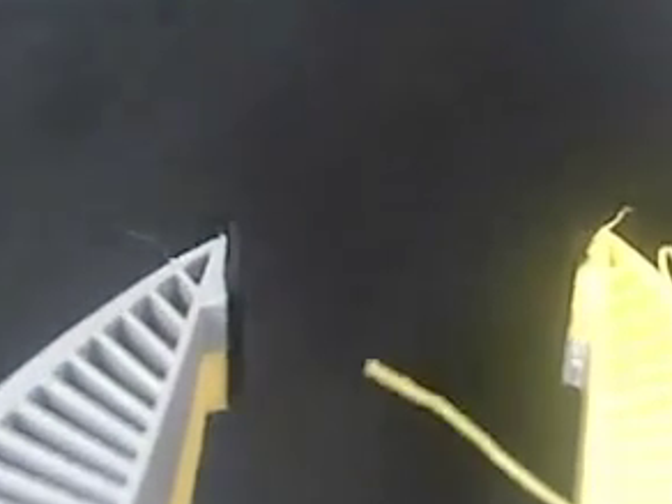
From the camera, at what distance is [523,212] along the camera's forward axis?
0.589 ft

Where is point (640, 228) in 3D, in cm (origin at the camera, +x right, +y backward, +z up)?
(5.3, -18.1, 0.4)

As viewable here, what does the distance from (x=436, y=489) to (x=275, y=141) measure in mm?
62

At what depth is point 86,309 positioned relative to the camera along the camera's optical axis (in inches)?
6.71

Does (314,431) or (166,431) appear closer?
(166,431)

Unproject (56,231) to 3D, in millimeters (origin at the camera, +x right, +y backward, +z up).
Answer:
(-45, -172, 3)

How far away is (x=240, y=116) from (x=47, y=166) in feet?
0.107

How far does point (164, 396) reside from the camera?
10.6 cm

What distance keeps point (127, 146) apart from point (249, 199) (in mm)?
22

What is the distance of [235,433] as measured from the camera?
0.561ft

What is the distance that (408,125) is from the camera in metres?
0.179

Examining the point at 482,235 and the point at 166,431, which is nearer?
the point at 166,431

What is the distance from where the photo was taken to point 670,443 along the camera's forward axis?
0.100m

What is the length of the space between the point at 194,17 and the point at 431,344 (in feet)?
0.225

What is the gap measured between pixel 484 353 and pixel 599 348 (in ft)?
0.201

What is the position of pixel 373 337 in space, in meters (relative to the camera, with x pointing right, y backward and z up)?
(0.006, -0.175, -0.014)

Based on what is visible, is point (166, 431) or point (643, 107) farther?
point (643, 107)

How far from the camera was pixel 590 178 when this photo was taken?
0.181 m

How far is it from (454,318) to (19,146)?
77mm

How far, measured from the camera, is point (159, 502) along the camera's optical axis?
10.2 cm

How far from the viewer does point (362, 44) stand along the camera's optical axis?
0.180 meters
